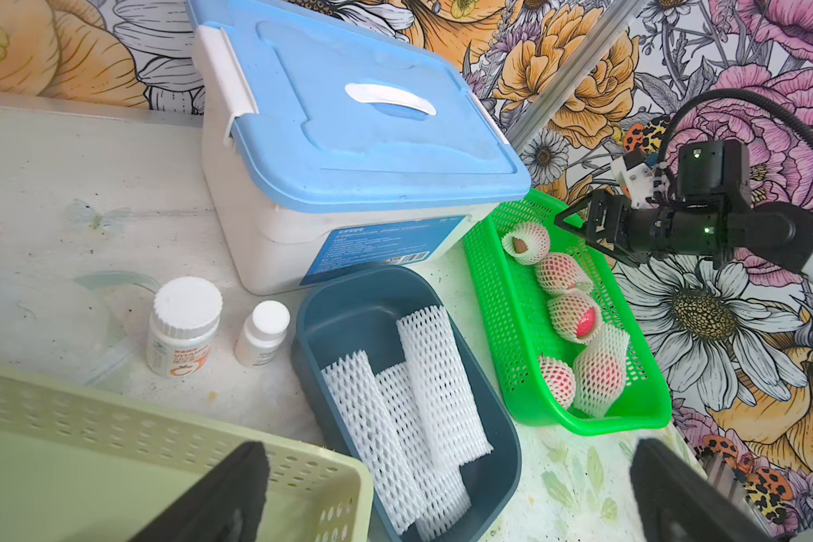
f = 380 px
the blue rectangular label at [370, 250] left-right offset: left: 91 millimetres
